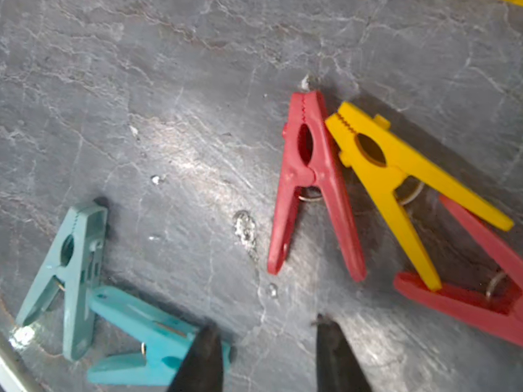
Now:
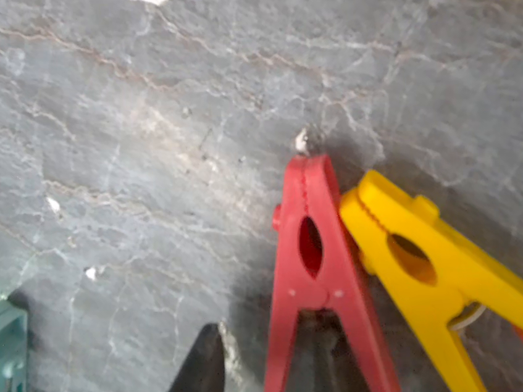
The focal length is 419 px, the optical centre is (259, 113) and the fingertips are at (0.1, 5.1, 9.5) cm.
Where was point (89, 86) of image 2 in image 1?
[165, 48]
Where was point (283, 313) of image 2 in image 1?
[285, 191]
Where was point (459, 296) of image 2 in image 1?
[400, 172]
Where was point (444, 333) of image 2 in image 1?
[392, 201]
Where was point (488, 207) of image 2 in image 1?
[426, 125]
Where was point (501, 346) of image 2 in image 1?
[436, 223]
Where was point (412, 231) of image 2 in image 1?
[371, 132]
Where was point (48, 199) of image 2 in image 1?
[130, 126]
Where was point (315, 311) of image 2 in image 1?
[307, 192]
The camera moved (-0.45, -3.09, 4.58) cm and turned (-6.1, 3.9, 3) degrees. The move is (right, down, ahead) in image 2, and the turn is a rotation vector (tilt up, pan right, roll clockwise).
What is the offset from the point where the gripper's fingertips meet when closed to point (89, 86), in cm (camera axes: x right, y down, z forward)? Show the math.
In image 1: (165, 48)
Lens distortion: small
Corrected for the turn = (165, 48) rotated by (6.1, -3.9, -3) degrees = (127, 6)
Shift in y = 6 - 86 = -80 px
Pixels from centre = 6 - 113 = -107 px
Depth = (focal length * move down - pixels from centre * move ahead) / shift = (419 * (-3.09) - (-107) * 4.58) / (-80) = (-1294.71 - (-490.06)) / (-80) = -804.65 / (-80) = 10.1 cm
Right of the camera = (x - centre x) * depth / focal length = (89 - 259) * 10.1 / 419 = -4.1 cm
Down from the camera = (y - centre y) * depth / focal length = (86 - 113) * 10.1 / 419 = -0.7 cm
Offset = (right, down, depth) - fingertips = (-4.1, -0.7, 10.1) - (0.1, 5.1, 9.5) = (-4.2, -5.8, 0.6) cm
Would the fingertips close on that exact spot? no
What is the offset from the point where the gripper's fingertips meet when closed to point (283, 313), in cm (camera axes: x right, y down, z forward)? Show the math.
In image 1: (285, 191)
Lens distortion: small
Corrected for the turn = (285, 191) rotated by (6.1, -3.9, -3) degrees = (259, 145)
Shift in y = 145 - 313 = -168 px
Pixels from centre = 145 - 113 = 32 px
Depth = (focal length * move down - pixels from centre * move ahead) / shift = (419 * (-3.09) - 32 * 4.58) / (-168) = (-1294.71 - 146.56) / (-168) = -1441.27 / (-168) = 8.6 cm
Right of the camera: about 0.5 cm
Down from the camera: about 3.8 cm
Offset = (right, down, depth) - fingertips = (0.5, 3.8, 8.6) - (0.1, 5.1, 9.5) = (0.4, -1.3, -0.9) cm
Would the fingertips close on that exact spot? maybe
